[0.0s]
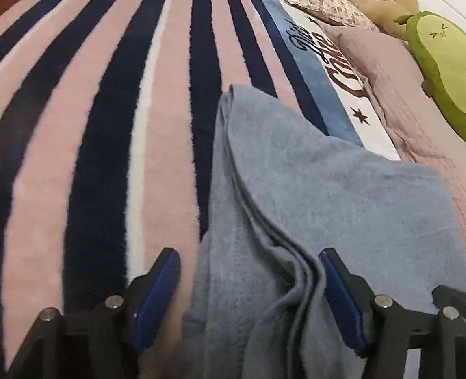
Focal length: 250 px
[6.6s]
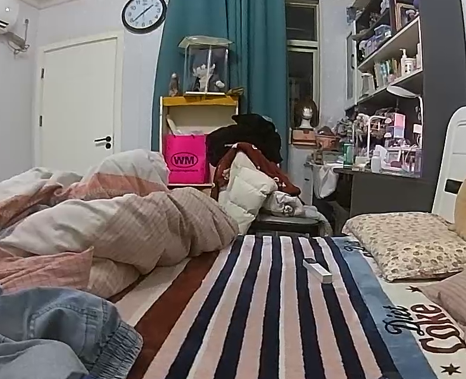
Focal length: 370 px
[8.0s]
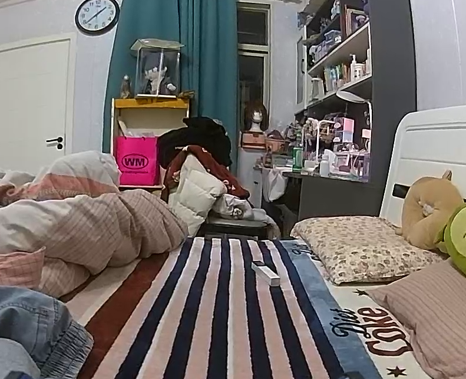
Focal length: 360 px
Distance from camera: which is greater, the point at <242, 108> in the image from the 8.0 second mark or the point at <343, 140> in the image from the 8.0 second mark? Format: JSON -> {"result": "point at <242, 108> in the image from the 8.0 second mark"}
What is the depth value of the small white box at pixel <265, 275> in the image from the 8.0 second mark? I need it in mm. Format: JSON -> {"result_mm": 992}
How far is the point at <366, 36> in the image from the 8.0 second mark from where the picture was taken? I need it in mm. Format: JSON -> {"result_mm": 1688}
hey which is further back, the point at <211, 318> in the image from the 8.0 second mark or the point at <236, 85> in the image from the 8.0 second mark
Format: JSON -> {"result": "point at <236, 85> in the image from the 8.0 second mark"}
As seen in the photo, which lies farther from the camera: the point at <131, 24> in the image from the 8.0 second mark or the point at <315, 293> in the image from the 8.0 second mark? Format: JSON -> {"result": "point at <131, 24> in the image from the 8.0 second mark"}
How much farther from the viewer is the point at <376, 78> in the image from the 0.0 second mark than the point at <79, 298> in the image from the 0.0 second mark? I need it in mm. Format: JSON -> {"result_mm": 294}
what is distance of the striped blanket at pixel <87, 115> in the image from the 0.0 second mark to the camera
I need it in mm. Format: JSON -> {"result_mm": 138}
